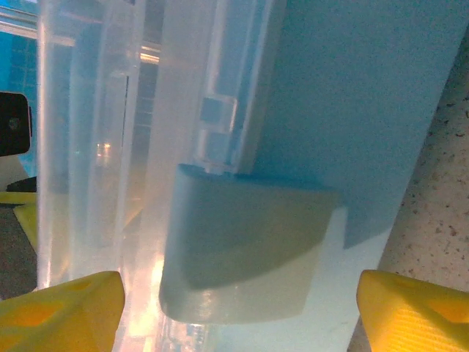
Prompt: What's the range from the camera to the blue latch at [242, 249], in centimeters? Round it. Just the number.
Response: 8

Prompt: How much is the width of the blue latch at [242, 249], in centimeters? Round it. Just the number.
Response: 5

